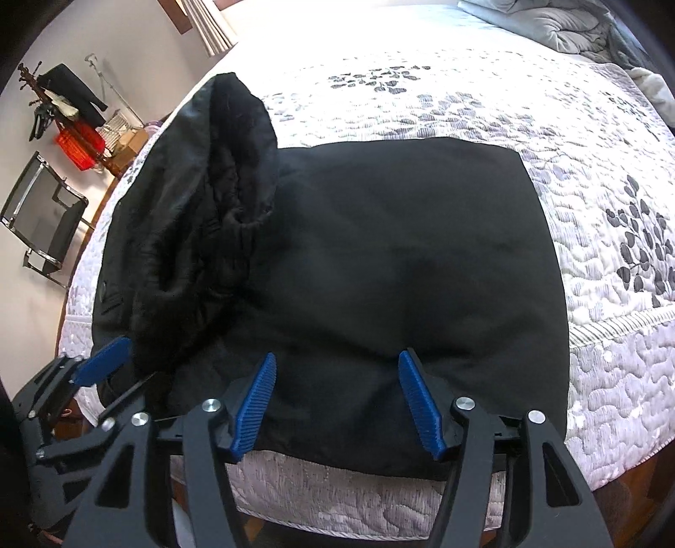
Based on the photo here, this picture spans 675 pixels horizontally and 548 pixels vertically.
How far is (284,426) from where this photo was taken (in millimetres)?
127

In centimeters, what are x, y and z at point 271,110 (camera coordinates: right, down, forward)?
(-11.0, -29.3, 34.7)

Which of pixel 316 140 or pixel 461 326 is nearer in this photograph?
pixel 461 326

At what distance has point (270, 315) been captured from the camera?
0.149 metres

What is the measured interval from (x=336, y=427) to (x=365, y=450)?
0.78 inches

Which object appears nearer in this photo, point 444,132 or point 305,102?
point 444,132

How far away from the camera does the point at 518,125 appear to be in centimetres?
20.2

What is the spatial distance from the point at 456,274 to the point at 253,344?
124mm

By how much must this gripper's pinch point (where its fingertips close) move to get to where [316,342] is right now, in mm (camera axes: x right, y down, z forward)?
(-12, -6, 9)

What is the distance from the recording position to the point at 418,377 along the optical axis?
0.092 m

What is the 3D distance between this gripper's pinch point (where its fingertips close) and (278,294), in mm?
52

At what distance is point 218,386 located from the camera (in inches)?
5.65

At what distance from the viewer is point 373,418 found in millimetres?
118

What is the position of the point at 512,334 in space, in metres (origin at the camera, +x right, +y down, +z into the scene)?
(0.094, 0.026, 0.115)

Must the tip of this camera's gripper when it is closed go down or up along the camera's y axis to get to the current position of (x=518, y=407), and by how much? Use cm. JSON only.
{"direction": "down", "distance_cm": 2.7}

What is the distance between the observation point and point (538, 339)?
110mm

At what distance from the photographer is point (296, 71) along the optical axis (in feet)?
1.467

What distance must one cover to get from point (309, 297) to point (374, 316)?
0.037 metres

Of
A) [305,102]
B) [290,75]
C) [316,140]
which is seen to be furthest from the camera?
[290,75]

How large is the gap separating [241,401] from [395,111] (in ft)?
1.079

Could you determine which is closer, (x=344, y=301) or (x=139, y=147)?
(x=344, y=301)

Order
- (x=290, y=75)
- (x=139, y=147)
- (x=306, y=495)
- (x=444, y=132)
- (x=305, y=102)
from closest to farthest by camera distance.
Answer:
(x=306, y=495) → (x=444, y=132) → (x=305, y=102) → (x=290, y=75) → (x=139, y=147)

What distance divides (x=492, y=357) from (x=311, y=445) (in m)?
0.107

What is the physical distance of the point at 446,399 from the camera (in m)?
0.076

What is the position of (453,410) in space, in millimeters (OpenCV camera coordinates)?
(37, 39, 69)

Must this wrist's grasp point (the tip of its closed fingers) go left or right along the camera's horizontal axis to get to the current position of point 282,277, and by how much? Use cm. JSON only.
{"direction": "left", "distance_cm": 3.4}

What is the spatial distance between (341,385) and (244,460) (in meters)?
0.108
